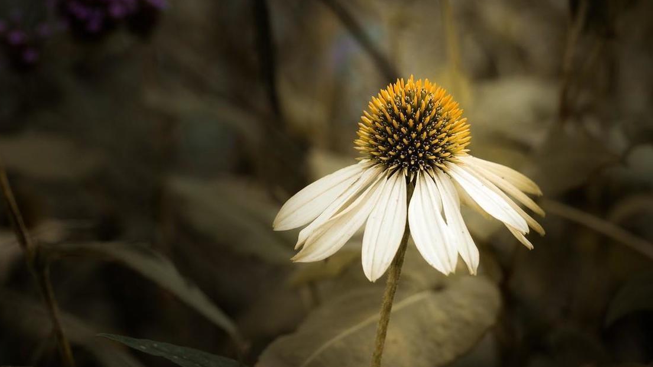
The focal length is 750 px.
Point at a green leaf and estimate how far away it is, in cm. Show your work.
Position in the image: (409, 334)
Opposite edges: (260, 358), (499, 298)
Apparent size = √((499 − 260)² + (358 − 298)²) = 246 px
Real size ≈ 7.8 cm
Distance = focal length × real size / apparent size = 750 × 7.8 / 246 = 23.8 cm
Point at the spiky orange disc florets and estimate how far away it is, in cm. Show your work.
Position in the image: (413, 127)
Opposite edges: (357, 132), (467, 126)
Apparent size = √((467 − 357)² + (132 − 126)²) = 110 px
Real size ≈ 3.3 cm
Distance = focal length × real size / apparent size = 750 × 3.3 / 110 = 22.5 cm
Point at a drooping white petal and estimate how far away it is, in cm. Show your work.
Position in the image: (385, 228)
Opposite edges: (370, 281), (401, 171)
Apparent size = √((401 − 370)² + (281 − 171)²) = 114 px
Real size ≈ 3.0 cm
Distance = focal length × real size / apparent size = 750 × 3.0 / 114 = 19.7 cm
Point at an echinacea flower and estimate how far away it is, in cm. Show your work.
Position in the image: (434, 181)
Opposite edges: (275, 218), (526, 176)
Apparent size = √((526 − 275)² + (218 − 176)²) = 254 px
Real size ≈ 7.1 cm
Distance = focal length × real size / apparent size = 750 × 7.1 / 254 = 21.0 cm
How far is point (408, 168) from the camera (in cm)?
21.7
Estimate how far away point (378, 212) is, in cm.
20.0
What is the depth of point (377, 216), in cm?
19.8
